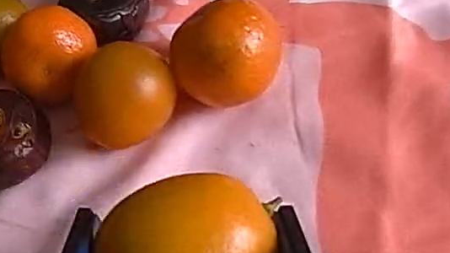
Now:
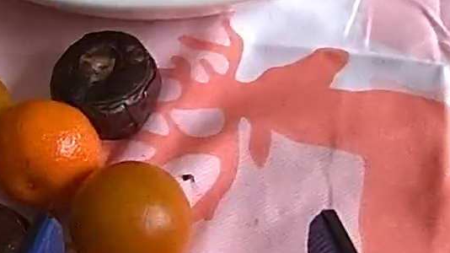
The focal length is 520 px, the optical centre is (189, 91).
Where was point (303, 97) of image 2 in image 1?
[268, 9]
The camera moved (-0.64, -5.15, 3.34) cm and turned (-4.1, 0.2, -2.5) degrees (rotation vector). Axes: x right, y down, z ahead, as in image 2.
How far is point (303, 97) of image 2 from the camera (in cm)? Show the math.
Same point in image 1: (268, 9)
Lens distortion: small
Corrected for the turn = (268, 9) rotated by (4.1, -0.2, 2.5) degrees = (272, -26)
Disparity in y = -26 - 97 = -123 px
Pixels from centre = -26 - 91 = -117 px
Depth = (focal length * move down - pixels from centre * move ahead) / disparity = (520 * (-5.15) - (-117) * 3.34) / (-123) = (-2678 - (-390.78)) / (-123) = -2287.22 / (-123) = 18.6 cm
